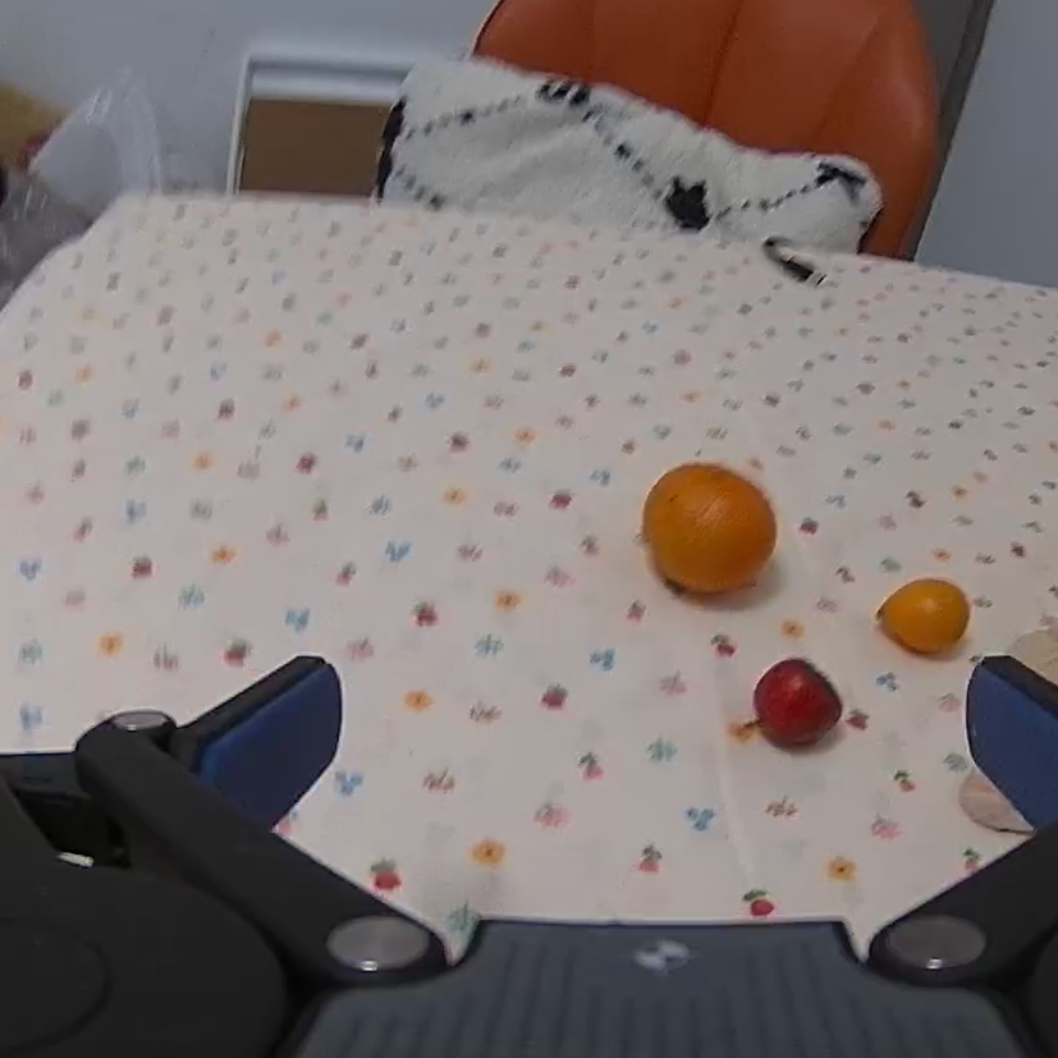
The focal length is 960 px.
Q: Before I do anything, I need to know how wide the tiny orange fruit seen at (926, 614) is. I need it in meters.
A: I'd put it at 0.026 meters.
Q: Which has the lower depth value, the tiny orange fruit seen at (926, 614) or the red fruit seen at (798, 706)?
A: The red fruit.
